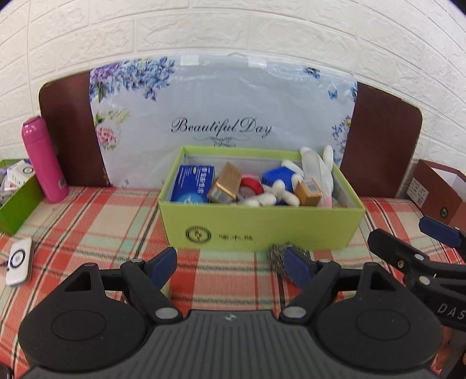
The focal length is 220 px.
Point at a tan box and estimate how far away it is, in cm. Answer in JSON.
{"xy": [227, 184], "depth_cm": 28.4}
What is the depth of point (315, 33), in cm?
27.2
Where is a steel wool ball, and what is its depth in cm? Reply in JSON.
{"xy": [277, 255], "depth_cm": 27.0}
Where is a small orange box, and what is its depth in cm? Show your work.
Position in the image: (309, 192)
Edges: (298, 199), (319, 187)
Span in the image = sqrt((319 - 298)^2 + (199 - 187)^2) = 24 px
Actual span: about 3.1 cm
Depth = focal length * actual span / span in the image = 220 * 3.1 / 24 = 28.4 cm
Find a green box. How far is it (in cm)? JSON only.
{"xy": [262, 224], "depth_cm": 27.2}
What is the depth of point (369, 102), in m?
0.318
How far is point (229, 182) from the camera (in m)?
0.290
